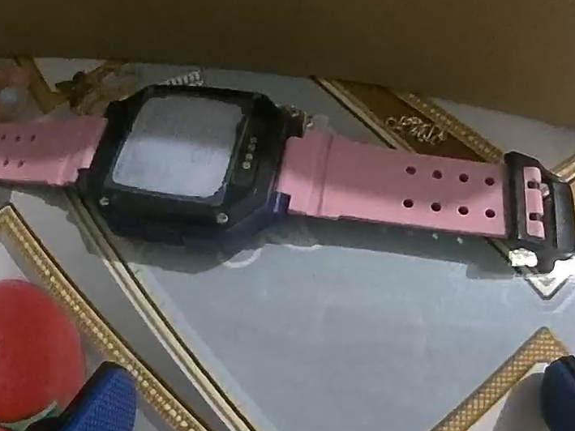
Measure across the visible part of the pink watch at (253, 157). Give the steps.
Physical span ≈ 4.0 cm
Edge pixels: (247, 236), (258, 94)
Apparent span = √((258 - 247)² + (236 - 94)²) = 142 px
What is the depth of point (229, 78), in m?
0.168
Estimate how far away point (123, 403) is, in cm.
10.6
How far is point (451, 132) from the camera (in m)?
0.163
